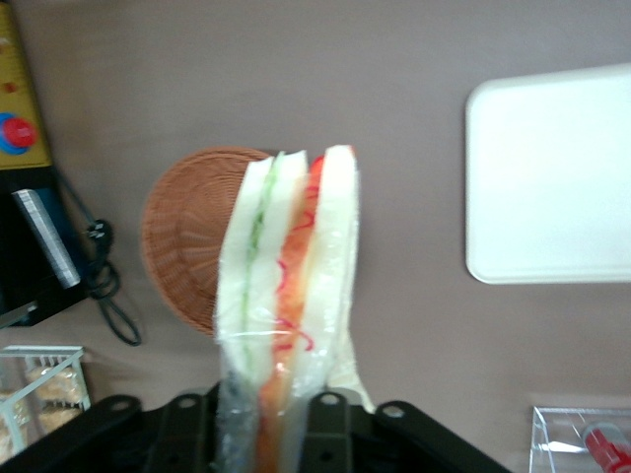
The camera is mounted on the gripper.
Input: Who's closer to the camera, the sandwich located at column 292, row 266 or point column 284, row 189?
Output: the sandwich located at column 292, row 266
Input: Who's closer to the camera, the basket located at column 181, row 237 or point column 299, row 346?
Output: point column 299, row 346
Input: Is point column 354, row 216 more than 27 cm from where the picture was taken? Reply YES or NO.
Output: NO
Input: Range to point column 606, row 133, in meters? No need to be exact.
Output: 0.47 m
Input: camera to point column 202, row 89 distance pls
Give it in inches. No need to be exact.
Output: 22 in
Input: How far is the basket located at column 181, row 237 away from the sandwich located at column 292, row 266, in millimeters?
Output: 507 mm
